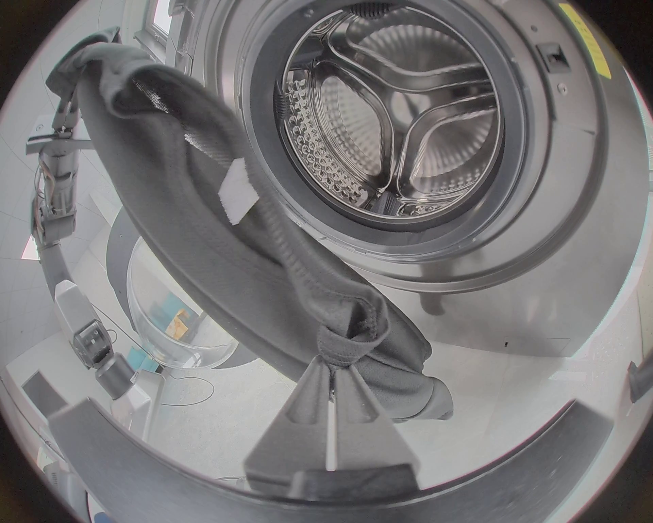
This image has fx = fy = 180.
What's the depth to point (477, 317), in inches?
Roughly 8.8 inches.

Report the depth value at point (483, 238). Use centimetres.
Roughly 14.4 centimetres.

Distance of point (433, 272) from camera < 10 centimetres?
No.

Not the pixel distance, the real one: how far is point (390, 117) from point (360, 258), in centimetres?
Roughly 33.5 centimetres.

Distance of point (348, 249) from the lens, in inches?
Roughly 11.9 inches.

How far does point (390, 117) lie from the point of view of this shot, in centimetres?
Roughly 32.3 centimetres.

